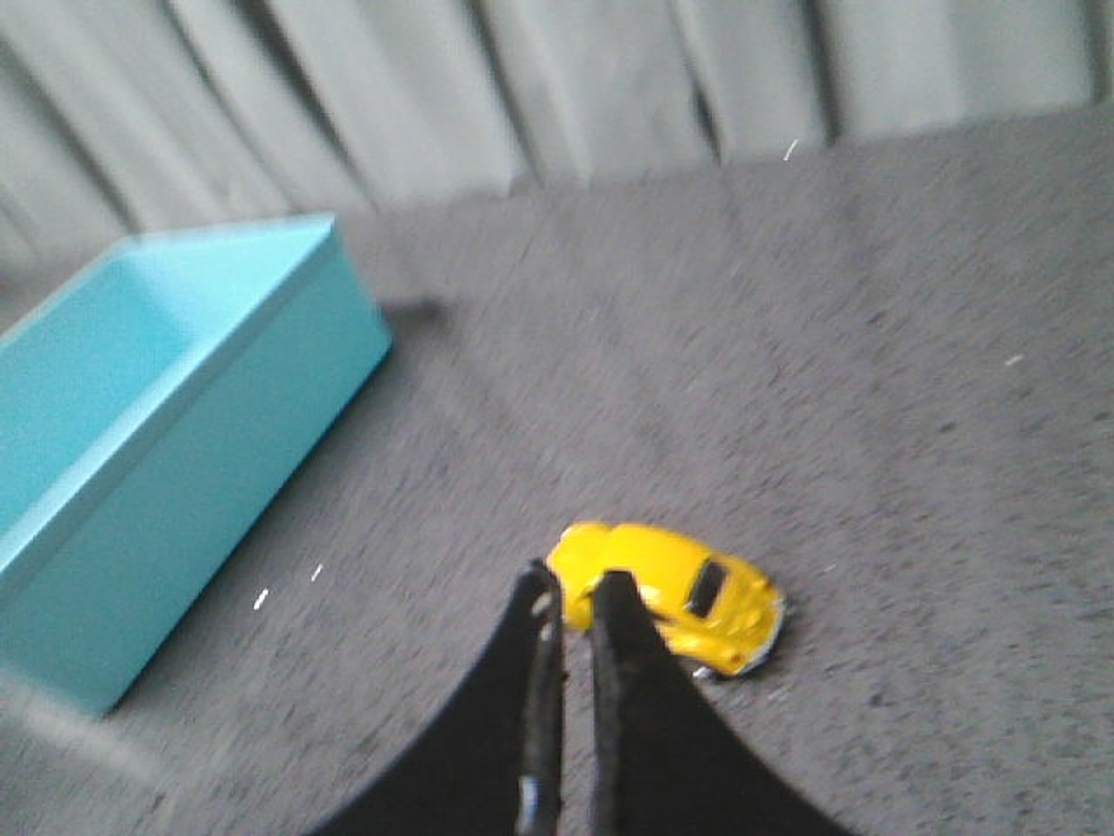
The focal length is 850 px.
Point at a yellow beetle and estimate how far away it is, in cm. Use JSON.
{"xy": [718, 610], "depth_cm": 32.3}
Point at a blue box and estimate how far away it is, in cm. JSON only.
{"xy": [227, 378], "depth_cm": 48.2}
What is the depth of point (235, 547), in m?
0.500
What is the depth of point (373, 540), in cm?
46.3
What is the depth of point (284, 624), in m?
0.440
